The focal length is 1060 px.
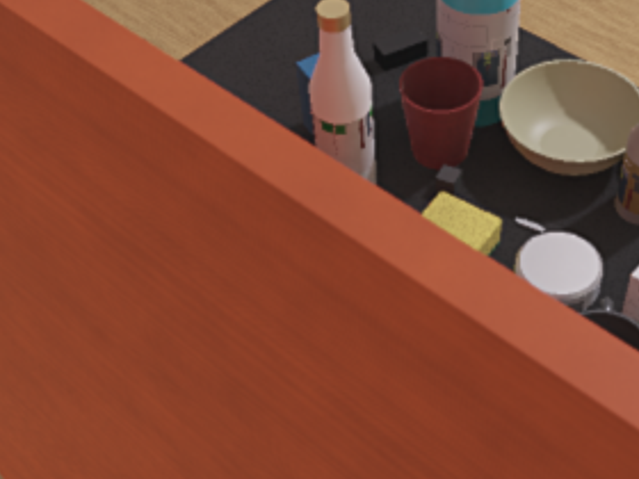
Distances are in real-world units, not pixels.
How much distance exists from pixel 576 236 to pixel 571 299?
0.262ft

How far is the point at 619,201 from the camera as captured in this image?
1079 mm

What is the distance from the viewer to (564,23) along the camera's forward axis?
2.532 m

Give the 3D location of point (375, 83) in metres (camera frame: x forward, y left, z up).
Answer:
(1.249, -0.067, 0.184)

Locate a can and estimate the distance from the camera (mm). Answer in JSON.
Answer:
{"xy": [562, 268], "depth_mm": 1004}

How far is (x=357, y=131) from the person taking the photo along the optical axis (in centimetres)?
105.3

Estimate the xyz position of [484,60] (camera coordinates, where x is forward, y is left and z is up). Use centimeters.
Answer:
(111.6, -17.6, 19.0)

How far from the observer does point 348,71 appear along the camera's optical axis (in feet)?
3.310

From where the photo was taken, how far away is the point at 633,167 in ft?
3.374

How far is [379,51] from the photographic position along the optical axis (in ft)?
4.095

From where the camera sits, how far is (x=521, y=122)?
1162 mm

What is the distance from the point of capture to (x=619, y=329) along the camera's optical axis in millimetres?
904
